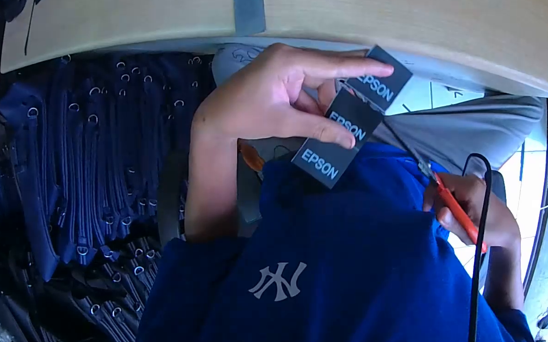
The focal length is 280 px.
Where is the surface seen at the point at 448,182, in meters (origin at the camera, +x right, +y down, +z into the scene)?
(0.180, 0.012, 0.254)

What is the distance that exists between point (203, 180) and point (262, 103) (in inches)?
4.14

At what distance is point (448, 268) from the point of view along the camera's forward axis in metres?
0.21

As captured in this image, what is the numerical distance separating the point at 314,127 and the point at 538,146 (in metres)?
1.11

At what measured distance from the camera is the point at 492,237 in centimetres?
21.6

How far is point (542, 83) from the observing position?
0.531ft

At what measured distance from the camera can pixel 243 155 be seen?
1.888ft

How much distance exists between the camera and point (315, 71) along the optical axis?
18.8 cm

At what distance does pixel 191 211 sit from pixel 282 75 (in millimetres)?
185

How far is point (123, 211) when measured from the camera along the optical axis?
0.60 metres

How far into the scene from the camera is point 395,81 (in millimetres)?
198

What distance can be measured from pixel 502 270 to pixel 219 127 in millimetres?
352

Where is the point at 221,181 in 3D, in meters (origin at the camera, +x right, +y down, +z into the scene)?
(-0.054, 0.011, 0.283)

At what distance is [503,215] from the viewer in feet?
0.72

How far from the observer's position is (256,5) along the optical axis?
8.84 inches

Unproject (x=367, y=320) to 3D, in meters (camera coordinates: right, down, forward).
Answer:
(0.062, 0.106, 0.171)
